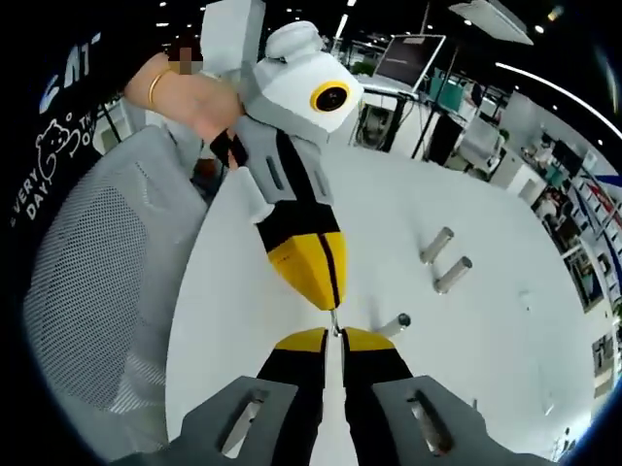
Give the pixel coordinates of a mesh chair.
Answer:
(108, 282)

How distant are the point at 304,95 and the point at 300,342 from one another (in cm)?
13.8

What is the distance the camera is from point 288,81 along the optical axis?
9.1 cm

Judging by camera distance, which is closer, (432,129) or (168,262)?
(168,262)

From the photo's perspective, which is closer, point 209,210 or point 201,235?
point 201,235

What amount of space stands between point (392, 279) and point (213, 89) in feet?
0.938

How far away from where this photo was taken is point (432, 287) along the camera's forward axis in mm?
254

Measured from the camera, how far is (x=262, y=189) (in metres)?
0.102

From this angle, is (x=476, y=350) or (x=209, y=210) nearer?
(x=476, y=350)

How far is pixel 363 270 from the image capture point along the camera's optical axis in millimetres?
258

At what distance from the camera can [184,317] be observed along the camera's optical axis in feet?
0.580

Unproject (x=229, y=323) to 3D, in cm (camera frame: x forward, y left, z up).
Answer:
(18.7, 10.0, -9.2)

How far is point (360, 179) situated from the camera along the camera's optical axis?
15.75 inches

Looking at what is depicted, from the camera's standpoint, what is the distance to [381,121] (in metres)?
1.980

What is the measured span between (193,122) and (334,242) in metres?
0.161

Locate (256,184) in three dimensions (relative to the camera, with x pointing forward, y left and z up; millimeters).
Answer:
(100, 35, 27)

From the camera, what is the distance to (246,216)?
287mm

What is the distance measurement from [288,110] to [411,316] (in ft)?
0.809

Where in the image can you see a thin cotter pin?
(334, 323)
